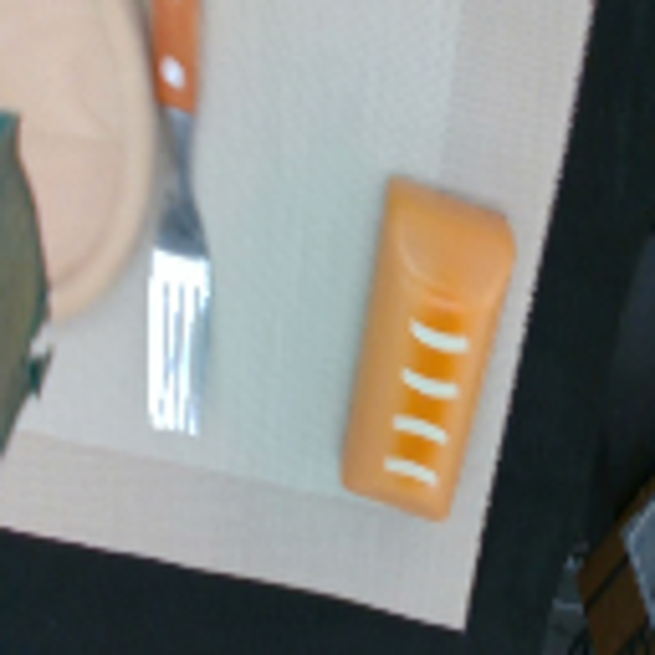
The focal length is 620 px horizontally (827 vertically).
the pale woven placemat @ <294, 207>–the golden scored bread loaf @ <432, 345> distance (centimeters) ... 7
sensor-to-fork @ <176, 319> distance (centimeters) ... 26
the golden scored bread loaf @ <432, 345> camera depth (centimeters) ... 24
